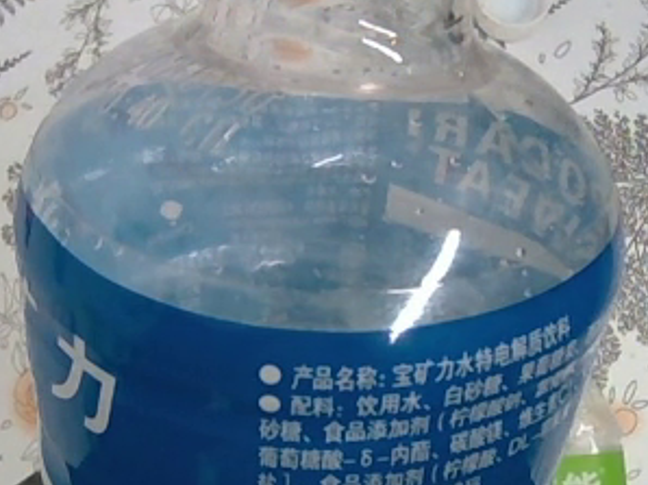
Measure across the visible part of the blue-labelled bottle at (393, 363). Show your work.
True size ≈ 5.2 cm
Endpoints: (33, 363), (588, 363)
Size in pixels = 588 − 33 = 555 px
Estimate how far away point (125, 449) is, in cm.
7.5
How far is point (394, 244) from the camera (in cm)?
6.8
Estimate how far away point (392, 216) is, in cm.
6.9
